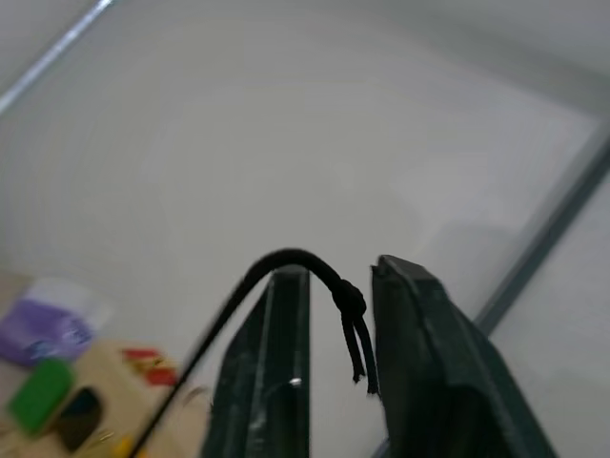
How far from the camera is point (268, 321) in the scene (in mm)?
70

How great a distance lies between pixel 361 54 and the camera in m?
0.856

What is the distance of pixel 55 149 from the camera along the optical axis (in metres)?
0.907

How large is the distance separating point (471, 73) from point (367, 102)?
0.245m

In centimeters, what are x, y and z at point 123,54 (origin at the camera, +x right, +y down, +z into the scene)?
(-45.1, -44.4, 94.4)

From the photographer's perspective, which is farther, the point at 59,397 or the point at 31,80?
the point at 31,80

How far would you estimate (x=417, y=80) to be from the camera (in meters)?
0.834

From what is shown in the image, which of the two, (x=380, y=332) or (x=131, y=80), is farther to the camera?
(x=131, y=80)

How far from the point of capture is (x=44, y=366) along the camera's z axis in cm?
35.1

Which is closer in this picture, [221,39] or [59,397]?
[59,397]

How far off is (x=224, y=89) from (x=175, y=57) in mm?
166

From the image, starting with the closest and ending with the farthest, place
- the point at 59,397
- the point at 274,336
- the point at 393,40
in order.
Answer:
the point at 274,336, the point at 59,397, the point at 393,40

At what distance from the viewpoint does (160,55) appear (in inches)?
36.40

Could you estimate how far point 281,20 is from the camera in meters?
0.902

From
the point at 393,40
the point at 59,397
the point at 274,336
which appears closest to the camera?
the point at 274,336

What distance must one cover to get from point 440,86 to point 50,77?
0.978m

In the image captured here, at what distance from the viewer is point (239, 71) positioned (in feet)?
2.889

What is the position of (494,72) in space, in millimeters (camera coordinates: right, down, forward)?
(436, -354, 836)

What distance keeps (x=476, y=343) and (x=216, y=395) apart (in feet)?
0.153

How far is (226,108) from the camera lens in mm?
866

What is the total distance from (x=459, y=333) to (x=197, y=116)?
0.901 metres

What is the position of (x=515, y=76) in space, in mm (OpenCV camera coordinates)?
(482, -343, 834)

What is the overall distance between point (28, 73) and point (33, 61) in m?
0.035
